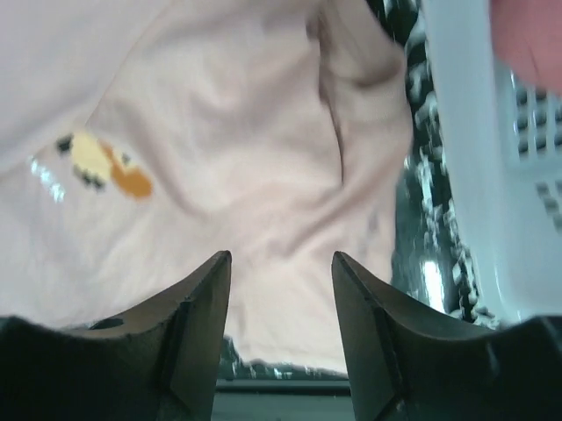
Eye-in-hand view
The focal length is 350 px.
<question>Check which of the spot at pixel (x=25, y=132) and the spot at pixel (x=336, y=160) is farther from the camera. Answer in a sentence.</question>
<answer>Between the spot at pixel (x=336, y=160) and the spot at pixel (x=25, y=132), the one that lies farther from the camera is the spot at pixel (x=25, y=132).</answer>
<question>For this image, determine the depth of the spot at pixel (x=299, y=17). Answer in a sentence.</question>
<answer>The distance from the camera to the spot at pixel (x=299, y=17) is 208mm.</answer>
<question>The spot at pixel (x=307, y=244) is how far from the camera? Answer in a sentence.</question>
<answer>From where the picture was taken, the spot at pixel (x=307, y=244) is about 299mm away.</answer>
